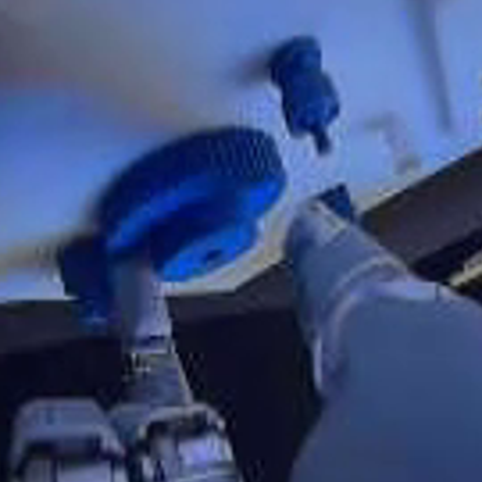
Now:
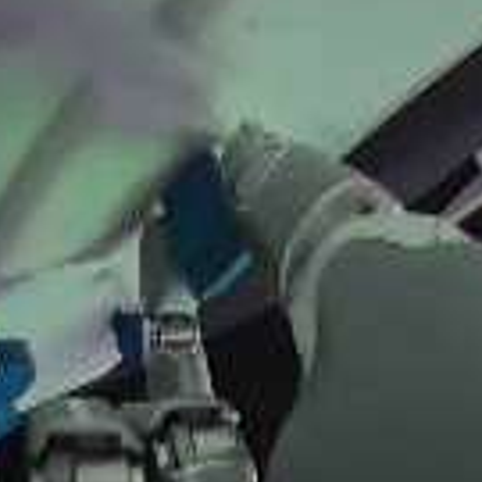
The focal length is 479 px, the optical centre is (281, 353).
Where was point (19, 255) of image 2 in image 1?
[446, 7]
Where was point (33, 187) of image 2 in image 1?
out of view
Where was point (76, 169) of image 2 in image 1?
out of view
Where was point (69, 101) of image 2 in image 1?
out of view
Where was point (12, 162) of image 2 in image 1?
out of view
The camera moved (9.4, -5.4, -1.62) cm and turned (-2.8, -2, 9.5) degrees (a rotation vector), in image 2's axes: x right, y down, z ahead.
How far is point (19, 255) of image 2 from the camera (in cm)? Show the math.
In image 1: (446, 7)
Lens distortion: too large to triangulate
Depth: about 10.7 cm
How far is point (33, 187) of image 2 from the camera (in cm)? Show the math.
In image 1: out of view, so can't triangulate
Depth: about 9.4 cm
